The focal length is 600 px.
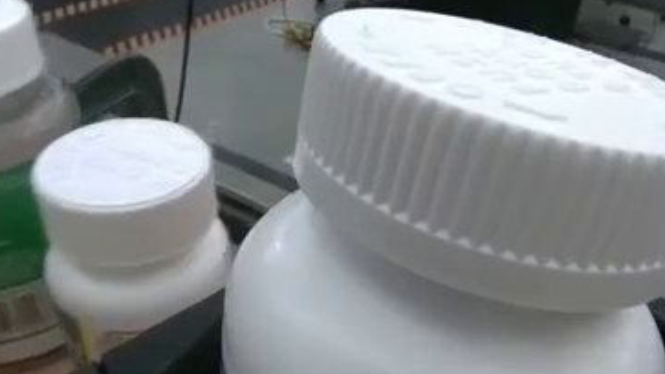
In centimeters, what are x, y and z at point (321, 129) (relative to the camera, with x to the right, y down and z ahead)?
(-0.1, -0.7, 6.8)

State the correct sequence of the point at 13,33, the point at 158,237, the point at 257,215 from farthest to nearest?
the point at 257,215 > the point at 13,33 > the point at 158,237

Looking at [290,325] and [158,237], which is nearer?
[290,325]

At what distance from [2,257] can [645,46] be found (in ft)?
9.55

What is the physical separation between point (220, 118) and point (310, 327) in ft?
7.02

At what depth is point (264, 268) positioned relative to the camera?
0.08 meters

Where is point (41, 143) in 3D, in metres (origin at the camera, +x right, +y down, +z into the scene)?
(-0.086, -0.013, 0.183)

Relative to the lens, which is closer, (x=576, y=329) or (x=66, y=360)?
(x=576, y=329)

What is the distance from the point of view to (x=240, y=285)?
83 millimetres

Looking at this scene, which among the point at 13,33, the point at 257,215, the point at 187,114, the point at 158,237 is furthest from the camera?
the point at 187,114

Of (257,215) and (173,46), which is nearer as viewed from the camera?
(257,215)

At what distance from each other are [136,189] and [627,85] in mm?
115

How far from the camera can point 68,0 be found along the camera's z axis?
2.96m

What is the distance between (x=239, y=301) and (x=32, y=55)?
5.28 inches

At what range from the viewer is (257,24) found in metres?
2.88

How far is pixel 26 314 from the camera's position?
20.2 cm

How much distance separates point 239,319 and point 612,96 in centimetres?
5.5

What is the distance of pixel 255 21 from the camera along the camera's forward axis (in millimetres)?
2924

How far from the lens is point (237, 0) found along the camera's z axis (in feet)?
10.26

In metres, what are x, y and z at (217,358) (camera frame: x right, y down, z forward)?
(-0.017, 0.025, 0.088)

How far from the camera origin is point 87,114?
400 mm

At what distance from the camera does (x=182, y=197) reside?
0.498ft
